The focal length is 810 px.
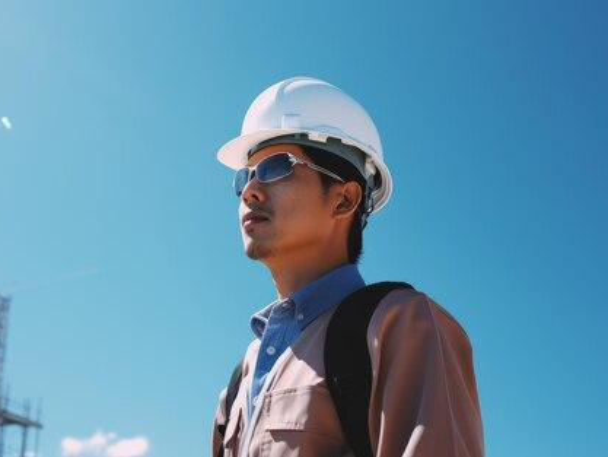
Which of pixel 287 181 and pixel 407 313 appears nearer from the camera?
pixel 407 313

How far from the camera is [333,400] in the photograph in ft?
7.47

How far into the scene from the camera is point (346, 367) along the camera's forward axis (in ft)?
7.49

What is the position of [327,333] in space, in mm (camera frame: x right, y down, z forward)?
(68, 308, 2396)

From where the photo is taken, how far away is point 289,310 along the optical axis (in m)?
2.81

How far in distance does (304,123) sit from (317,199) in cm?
37

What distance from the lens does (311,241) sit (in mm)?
2859

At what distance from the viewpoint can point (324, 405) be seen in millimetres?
2280

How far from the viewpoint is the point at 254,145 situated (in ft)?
11.1

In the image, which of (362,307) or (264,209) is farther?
(264,209)

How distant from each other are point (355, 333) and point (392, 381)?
237 mm

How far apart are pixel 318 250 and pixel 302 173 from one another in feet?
0.93

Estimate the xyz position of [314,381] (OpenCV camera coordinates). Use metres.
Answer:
(0.03, 0.44, 2.32)

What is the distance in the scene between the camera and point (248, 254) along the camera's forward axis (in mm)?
2861

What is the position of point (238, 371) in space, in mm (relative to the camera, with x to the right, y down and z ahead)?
(-245, 534, 3038)

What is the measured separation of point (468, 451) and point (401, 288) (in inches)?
20.5

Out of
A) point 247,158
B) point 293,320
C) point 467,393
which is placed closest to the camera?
point 467,393

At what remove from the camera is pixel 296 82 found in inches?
130

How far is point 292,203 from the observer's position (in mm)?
2842

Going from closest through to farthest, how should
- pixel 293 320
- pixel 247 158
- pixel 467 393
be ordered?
pixel 467 393
pixel 293 320
pixel 247 158

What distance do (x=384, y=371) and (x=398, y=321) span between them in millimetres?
141

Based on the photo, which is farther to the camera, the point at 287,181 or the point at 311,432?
the point at 287,181

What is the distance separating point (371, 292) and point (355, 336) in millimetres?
175
